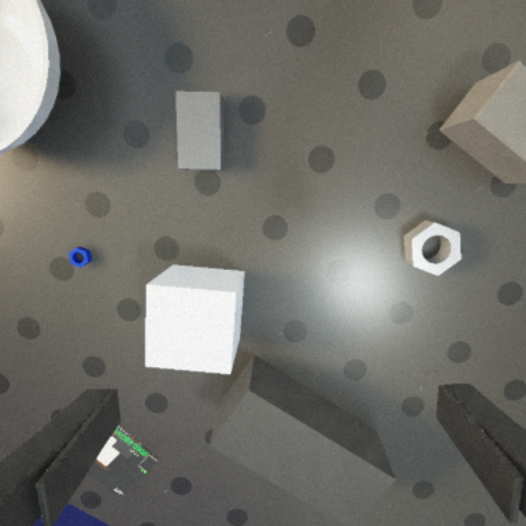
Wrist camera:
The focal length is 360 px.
Relative to the gripper, how far over to the left or right is the card located at (x=122, y=463)?
a. 13.0 centimeters left b. 13.0 centimeters right
a
how far sideways is the block located at (x=200, y=130) from the tool tip
a. 4.9 centimeters right b. 4.9 centimeters left
b
The gripper needs to line up with the block located at (x=193, y=318); what side-to-side move does that take?
a. 5.1 centimeters right b. 5.1 centimeters left
b
Q: in the gripper's own frame, how should the end effector translate to align with the nut located at (x=77, y=260)?
a. 14.7 centimeters left, 1.5 centimeters up b. 14.7 centimeters right, 1.5 centimeters up
a
How far does the block located at (x=518, y=126) sit from the gripper fingertips?
a. 19.9 centimeters b. 39.9 centimeters
a
